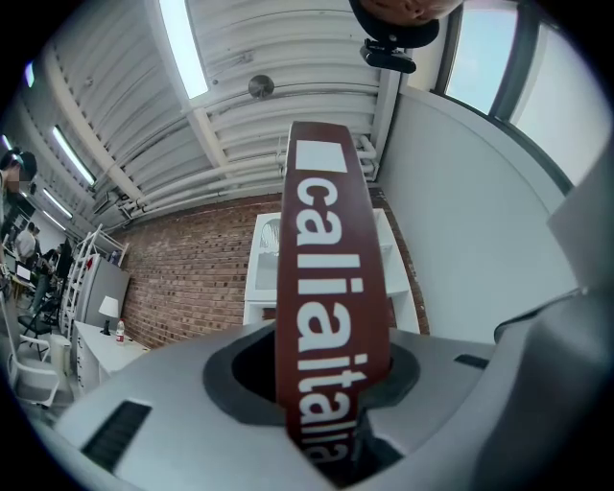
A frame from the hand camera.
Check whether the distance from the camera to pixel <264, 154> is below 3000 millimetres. yes
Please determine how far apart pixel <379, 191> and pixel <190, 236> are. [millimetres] That's roughly 2407 millimetres.
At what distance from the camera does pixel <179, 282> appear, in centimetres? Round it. Pixel <179, 282> sits about 119 centimetres away.
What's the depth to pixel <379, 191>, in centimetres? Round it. Pixel <379, 191> sits about 164 centimetres away.
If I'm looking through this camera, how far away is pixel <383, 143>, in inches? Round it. 51 inches or so.
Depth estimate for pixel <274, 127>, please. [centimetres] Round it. Approximately 135 centimetres.
